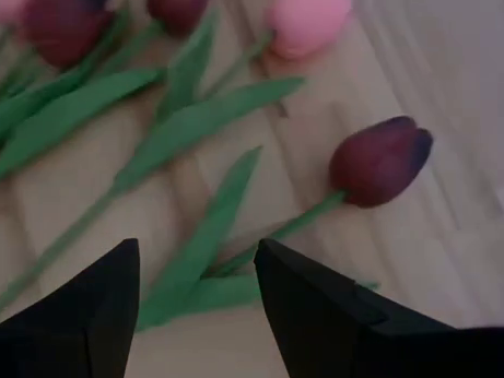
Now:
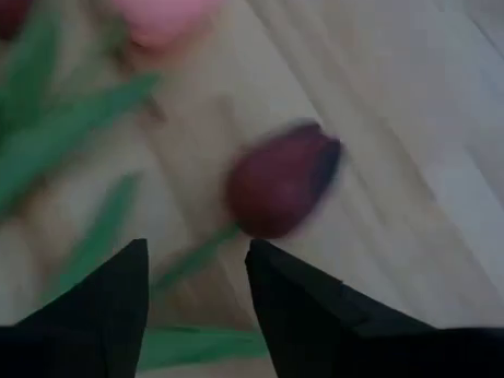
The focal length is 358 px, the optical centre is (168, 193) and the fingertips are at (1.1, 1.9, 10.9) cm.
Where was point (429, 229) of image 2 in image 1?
[493, 235]
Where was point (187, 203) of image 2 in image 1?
[297, 179]
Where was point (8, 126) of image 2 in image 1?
[170, 103]
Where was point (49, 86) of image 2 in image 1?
[201, 79]
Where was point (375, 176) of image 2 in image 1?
[452, 181]
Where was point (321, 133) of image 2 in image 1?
[417, 126]
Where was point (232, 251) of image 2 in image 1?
[329, 221]
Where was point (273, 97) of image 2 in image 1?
[377, 108]
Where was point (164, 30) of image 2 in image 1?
[303, 46]
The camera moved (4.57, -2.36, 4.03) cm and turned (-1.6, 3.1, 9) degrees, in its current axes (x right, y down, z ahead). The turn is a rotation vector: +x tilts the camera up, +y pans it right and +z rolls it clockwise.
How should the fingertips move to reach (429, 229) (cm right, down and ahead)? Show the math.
Same point in image 1: (493, 235)
Lens distortion: small
With the camera's turn undone = (493, 235) rotated by (1.6, -3.1, -9) degrees = (461, 176)
Disparity in y = 176 - 229 = -53 px
Pixels from centre = 176 - 193 = -17 px
Depth = (focal length * move down - pixels from centre * move ahead) / disparity = (358 * (-2.36) - (-17) * 4.03) / (-53) = (-844.88 - (-68.51)) / (-53) = -776.37 / (-53) = 14.6 cm
Right of the camera ≈ 10.8 cm
Down from the camera ≈ 1.5 cm
Offset = (right, down, depth) - fingertips = (10.8, 1.5, 14.6) - (1.1, 1.9, 10.9) = (9.7, -0.4, 3.7) cm
Would the fingertips close on that exact spot? no
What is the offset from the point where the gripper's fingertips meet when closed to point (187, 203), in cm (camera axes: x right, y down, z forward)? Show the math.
Same point in image 1: (297, 179)
Lens distortion: small
With the camera's turn undone = (297, 179) rotated by (1.6, -3.1, -9) degrees = (271, 151)
Disparity in x = 271 - 187 = 84 px
Pixels from centre = 271 - 168 = 103 px
Depth = (focal length * move right - pixels from centre * move ahead) / disparity = (358 * 4.57 - 103 * 4.03) / 84 = (1636.06 - 415.09) / 84 = 1220.97 / 84 = 14.5 cm
Right of the camera = (x - centre x) * depth / focal length = (187 - 168) * 14.5 / 358 = 0.8 cm
Down from the camera = (y - centre y) * depth / focal length = (203 - 193) * 14.5 / 358 = 0.4 cm
Offset = (right, down, depth) - fingertips = (0.8, 0.4, 14.5) - (1.1, 1.9, 10.9) = (-0.3, -1.5, 3.6) cm
Would the fingertips close on that exact spot? no
